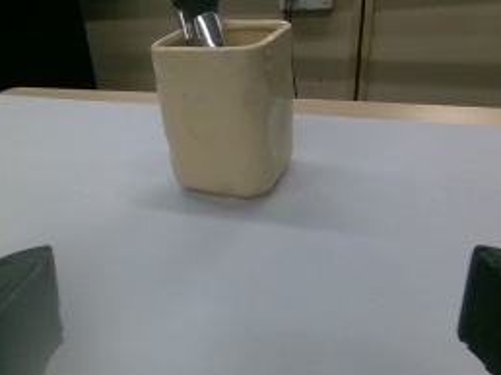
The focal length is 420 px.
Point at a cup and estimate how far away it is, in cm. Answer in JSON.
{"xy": [226, 84], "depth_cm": 26.2}
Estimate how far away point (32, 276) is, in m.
0.08
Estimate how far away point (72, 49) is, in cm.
132.2
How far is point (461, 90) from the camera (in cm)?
136.3
